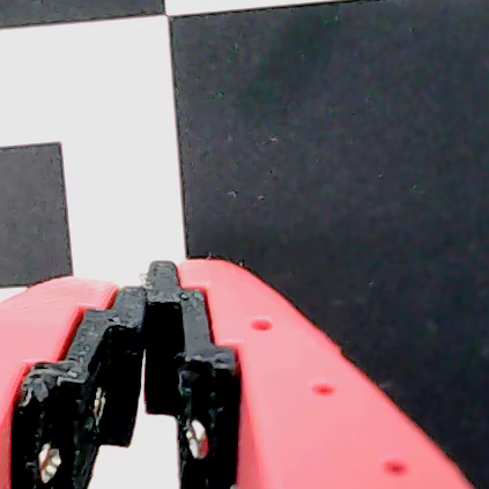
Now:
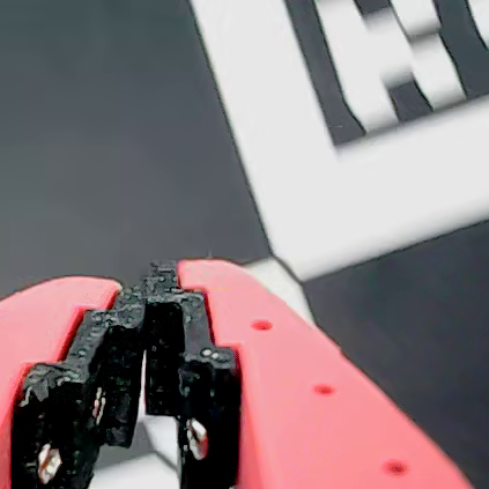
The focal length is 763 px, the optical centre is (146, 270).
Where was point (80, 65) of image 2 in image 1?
out of view
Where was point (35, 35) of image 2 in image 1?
out of view
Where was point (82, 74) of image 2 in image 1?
out of view
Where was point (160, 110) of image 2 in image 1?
out of view
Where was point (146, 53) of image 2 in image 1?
out of view
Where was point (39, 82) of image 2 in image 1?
out of view
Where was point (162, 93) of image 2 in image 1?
out of view
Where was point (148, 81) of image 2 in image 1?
out of view
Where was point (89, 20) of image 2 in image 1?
out of view
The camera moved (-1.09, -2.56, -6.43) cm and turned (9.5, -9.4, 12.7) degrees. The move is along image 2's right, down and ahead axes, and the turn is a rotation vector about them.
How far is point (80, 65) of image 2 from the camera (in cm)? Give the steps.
Same point in image 1: out of view, so can't triangulate
Depth by eye ≈ 21.7 cm
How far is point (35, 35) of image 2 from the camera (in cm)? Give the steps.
Same point in image 1: out of view, so can't triangulate
Depth by eye ≈ 21.8 cm
